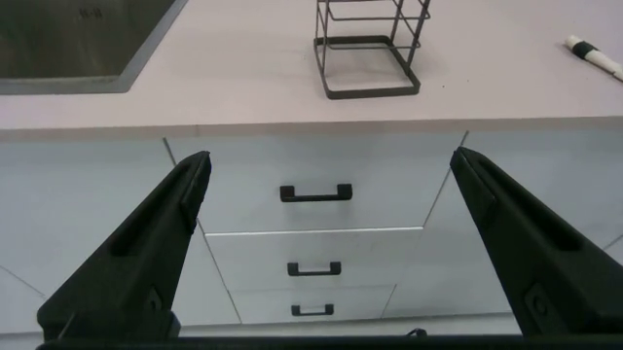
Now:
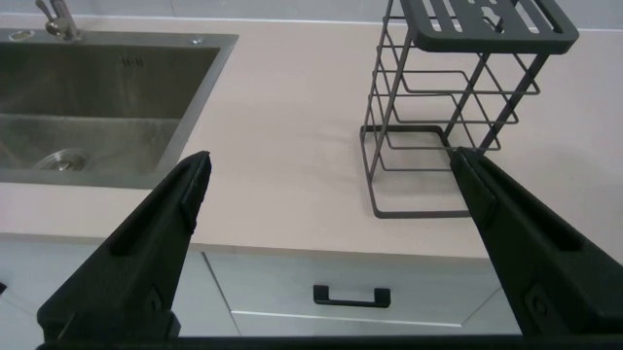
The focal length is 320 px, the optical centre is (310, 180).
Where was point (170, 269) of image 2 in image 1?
on the gripper
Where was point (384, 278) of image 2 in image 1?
[344, 171]
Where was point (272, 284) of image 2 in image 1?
[239, 187]
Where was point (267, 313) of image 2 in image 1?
[239, 231]
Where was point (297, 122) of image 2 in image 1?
[253, 42]
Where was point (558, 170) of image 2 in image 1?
[490, 62]
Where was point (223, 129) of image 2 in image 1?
[182, 50]
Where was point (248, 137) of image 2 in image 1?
[207, 54]
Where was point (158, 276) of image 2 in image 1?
on the gripper
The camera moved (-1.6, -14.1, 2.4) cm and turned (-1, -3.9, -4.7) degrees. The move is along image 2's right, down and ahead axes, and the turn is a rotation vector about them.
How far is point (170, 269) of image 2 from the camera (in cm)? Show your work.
In image 1: it moves with the camera, so can't triangulate
Estimated depth ≈ 9.0 cm
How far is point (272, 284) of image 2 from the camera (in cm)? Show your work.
In image 1: (239, 187)
Lens distortion: small
Corrected for the turn = (239, 187) rotated by (1, 3.9, 4.7) degrees = (261, 176)
Shift in y = 176 − 284 = -108 px
Pixels from centre = 176 − 180 = -4 px
Depth = (focal length × move down − pixels from centre × move ahead) / shift = (320 × (-14.1) − (-4) × 2.4) / (-108) = (-4512 − (-9.6)) / (-108) = -4502.4 / (-108) = 41.7 cm
